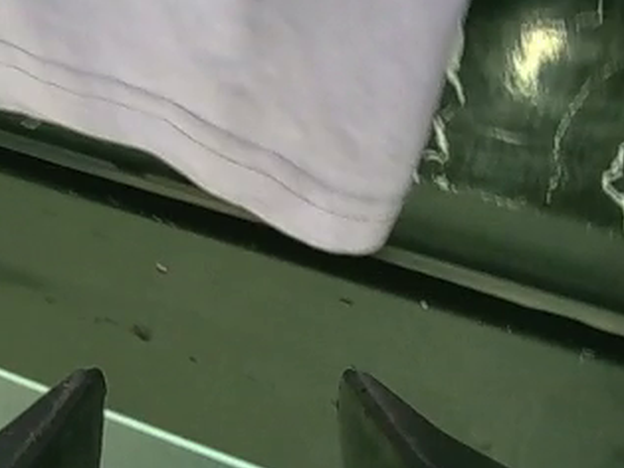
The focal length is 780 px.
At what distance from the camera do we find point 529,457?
0.894 feet

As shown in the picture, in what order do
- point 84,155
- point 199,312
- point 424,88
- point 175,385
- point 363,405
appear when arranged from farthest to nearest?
1. point 175,385
2. point 199,312
3. point 84,155
4. point 424,88
5. point 363,405

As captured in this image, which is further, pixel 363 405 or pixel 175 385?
pixel 175 385

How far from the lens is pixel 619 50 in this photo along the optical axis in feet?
0.604

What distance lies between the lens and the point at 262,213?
22.5cm

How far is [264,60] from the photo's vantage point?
0.205 m

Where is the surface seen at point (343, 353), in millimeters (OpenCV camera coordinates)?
(10, 42, 269)

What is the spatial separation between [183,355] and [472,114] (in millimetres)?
152

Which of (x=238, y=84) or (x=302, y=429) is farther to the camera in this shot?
(x=302, y=429)

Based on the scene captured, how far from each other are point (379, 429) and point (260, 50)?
0.120 m

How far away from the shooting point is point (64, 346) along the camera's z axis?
0.319m

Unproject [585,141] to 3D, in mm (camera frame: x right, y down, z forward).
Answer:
(66, -22, 200)

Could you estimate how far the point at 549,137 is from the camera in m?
0.202

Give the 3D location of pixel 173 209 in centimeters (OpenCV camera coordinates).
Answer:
(-4.7, -0.8, 25.8)

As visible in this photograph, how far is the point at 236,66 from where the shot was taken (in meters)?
0.209

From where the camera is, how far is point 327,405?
0.287 meters

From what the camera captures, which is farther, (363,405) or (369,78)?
(369,78)

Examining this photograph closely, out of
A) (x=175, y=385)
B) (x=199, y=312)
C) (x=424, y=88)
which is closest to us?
(x=424, y=88)

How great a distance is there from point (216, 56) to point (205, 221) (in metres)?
0.065

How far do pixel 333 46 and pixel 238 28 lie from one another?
2.6cm

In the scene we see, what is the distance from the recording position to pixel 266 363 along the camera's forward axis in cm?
28.5

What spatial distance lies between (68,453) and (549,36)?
0.461 feet

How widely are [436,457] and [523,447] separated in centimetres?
18.4
